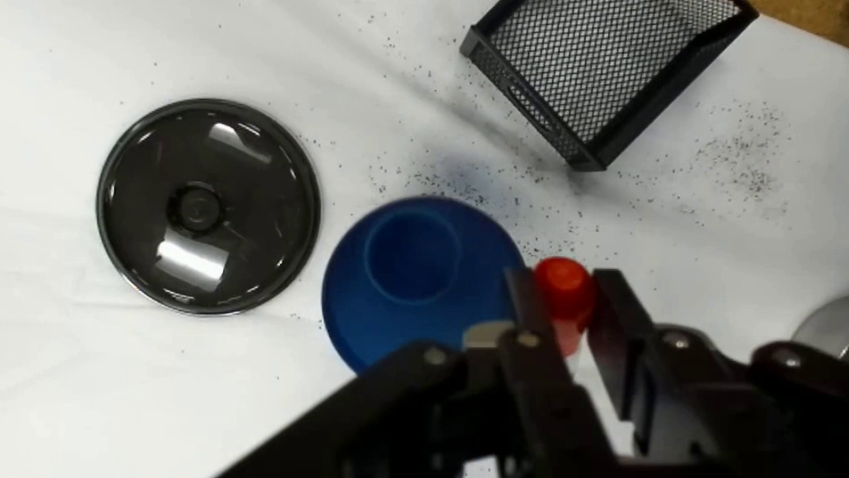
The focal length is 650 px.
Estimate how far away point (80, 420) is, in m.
0.371
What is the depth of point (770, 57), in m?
0.386
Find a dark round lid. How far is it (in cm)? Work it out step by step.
Location: (206, 186)
Edge pixels: (105, 165), (311, 248)
Apparent size = √((311 − 105)² + (248 − 165)²) = 222 px
Real size ≈ 11.8 cm
Distance = focal length × real size ÷ apparent size = 650 × 11.8 ÷ 222 = 34.5 cm
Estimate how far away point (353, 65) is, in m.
0.368
